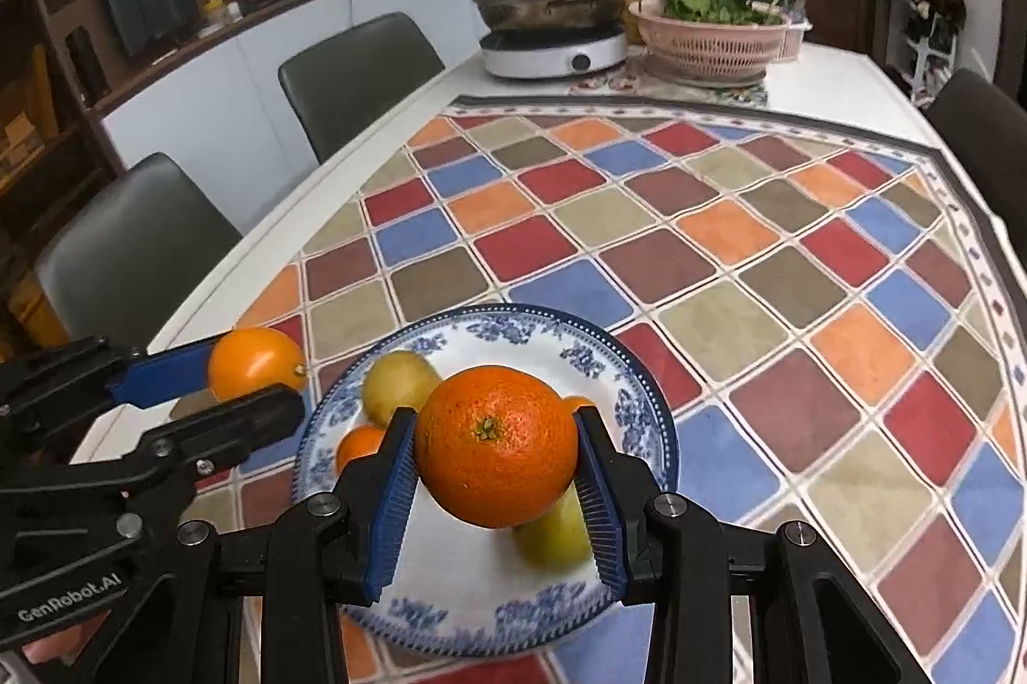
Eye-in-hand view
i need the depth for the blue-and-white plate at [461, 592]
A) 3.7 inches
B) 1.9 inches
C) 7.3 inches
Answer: C
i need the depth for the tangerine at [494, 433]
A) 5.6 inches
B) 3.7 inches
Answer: B
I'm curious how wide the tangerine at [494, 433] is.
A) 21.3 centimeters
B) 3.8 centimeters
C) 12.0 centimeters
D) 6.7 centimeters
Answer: B
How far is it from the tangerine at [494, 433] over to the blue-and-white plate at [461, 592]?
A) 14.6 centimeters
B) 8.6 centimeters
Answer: A
